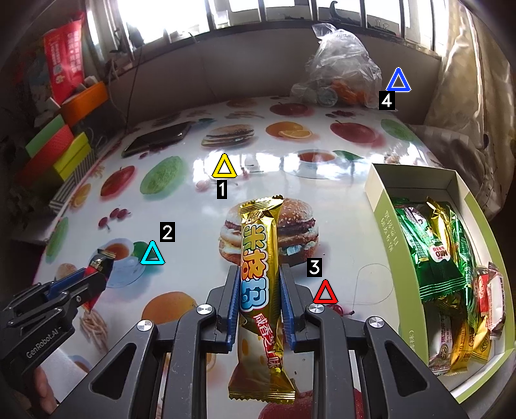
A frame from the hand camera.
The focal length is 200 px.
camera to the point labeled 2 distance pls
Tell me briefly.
Roughly 19.2 centimeters from the viewpoint.

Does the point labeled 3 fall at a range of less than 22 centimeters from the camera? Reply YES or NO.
YES

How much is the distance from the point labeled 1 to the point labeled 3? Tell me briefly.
Roughly 20.5 centimeters in a straight line.

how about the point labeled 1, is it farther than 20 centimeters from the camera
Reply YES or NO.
YES

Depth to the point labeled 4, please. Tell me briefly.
The point labeled 4 sits about 37.2 centimeters away.

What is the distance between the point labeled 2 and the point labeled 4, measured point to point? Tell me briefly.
Around 73.4 centimeters, point to point.

